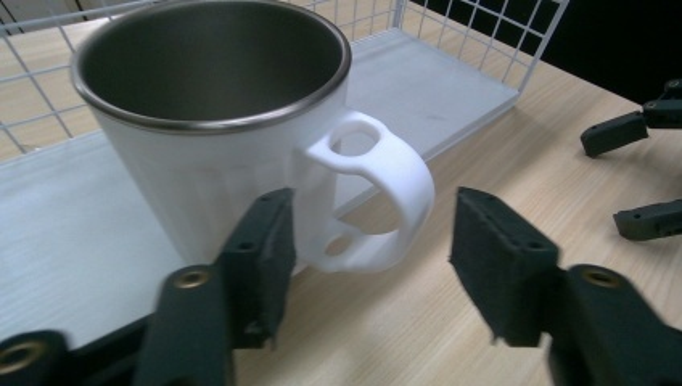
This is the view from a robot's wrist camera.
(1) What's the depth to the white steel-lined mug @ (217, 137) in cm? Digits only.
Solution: 10.0
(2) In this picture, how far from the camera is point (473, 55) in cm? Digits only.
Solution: 36.9
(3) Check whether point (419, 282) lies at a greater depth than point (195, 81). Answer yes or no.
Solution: Yes
